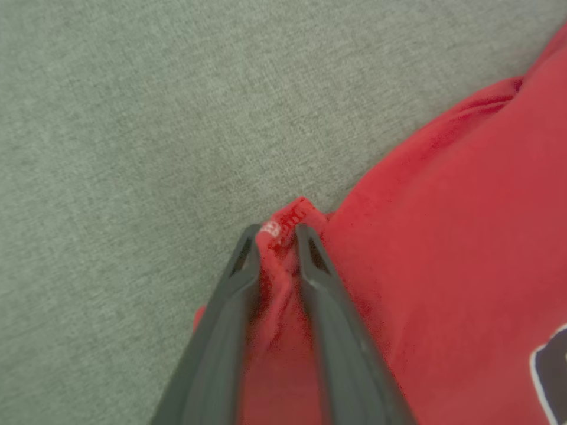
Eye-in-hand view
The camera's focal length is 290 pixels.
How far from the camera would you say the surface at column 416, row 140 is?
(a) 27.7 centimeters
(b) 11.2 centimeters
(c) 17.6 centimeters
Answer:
b
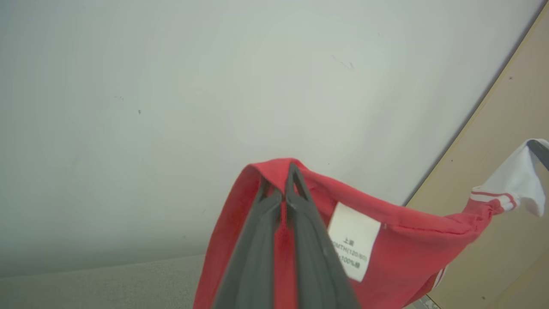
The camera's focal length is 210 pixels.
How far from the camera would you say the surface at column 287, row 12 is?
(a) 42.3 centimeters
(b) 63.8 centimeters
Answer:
a
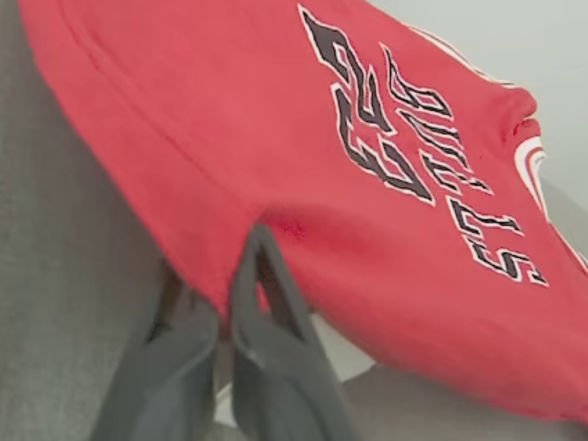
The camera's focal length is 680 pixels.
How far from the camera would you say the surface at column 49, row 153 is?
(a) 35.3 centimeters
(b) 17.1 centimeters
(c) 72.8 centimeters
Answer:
b
